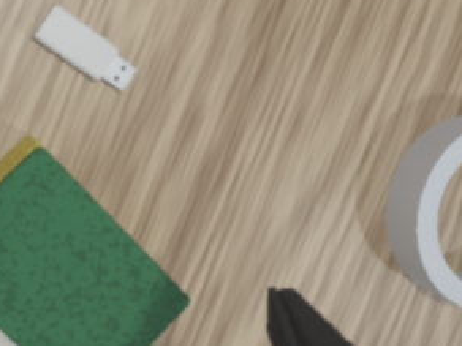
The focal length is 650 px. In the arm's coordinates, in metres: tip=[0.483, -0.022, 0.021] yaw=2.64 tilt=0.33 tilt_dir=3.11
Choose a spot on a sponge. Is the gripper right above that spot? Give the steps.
Sponge: pixel (53, 270)
Where the gripper would land: (65, 234)
Gap right in the image ≈ -0.006 m
Gap up in the image ≈ -0.014 m
Image right, in the arm's axes = (cos(yaw), sin(yaw)) = (cos(2.64), sin(2.64)) = (-0.877, 0.481)
Image up, in the arm's axes = (-sin(yaw), cos(yaw)) = (-0.481, -0.877)
Move = gap right · image right + gap up · image up = -0.006 · (-0.877, 0.481) + (-0.014) · (-0.481, -0.877) = (0.012, 0.009) m
New position = tip + move = (0.483, -0.022) + (0.012, 0.009) = (0.495, -0.013) m
Length of the move = √(0.012² + 0.009²) = 0.015 m
Lined up (within 0.02 m)? 0.015 < 0.02, so yes
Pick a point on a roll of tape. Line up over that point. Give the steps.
Roll of tape: pixel (424, 193)
Where the gripper would land: (65, 234)
Gap right in the image ≈ 0.179 m
Gap up in the image ≈ -0.004 m
Image right, in the arm's axes = (cos(yaw), sin(yaw)) = (cos(2.64), sin(2.64)) = (-0.877, 0.481)
Image up, in the arm's axes = (-sin(yaw), cos(yaw)) = (-0.481, -0.877)
Move = gap right · image right + gap up · image up = 0.179 · (-0.877, 0.481) + (-0.004) · (-0.481, -0.877) = (-0.155, 0.090) m
New position = tip + move = (0.483, -0.022) + (-0.155, 0.090) = (0.328, 0.068) m
Length of the move = √((-0.155)² + 0.090²) = 0.179 m
Already lined up (within 0.02 m)? 0.179 ≥ 0.02, so no
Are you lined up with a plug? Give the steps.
Plug: pixel (83, 48)
Where the gripper would land: (65, 234)
Gap right in the image ≈ 0.015 m
Gap up in the image ≈ 0.070 m
Image right, in the arm's axes = (cos(yaw), sin(yaw)) = (cos(2.64), sin(2.64)) = (-0.877, 0.481)
Image up, in the arm's axes = (-sin(yaw), cos(yaw)) = (-0.481, -0.877)
Move = gap right · image right + gap up · image up = 0.015 · (-0.877, 0.481) + 0.070 · (-0.481, -0.877) = (-0.047, -0.054) m
New position = tip + move = (0.483, -0.022) + (-0.047, -0.054) = (0.436, -0.076) m
Length of the move = √((-0.047)² + (-0.054)²) = 0.072 m
Lined up (within 0.02 m)? 0.072 ≥ 0.02, so no
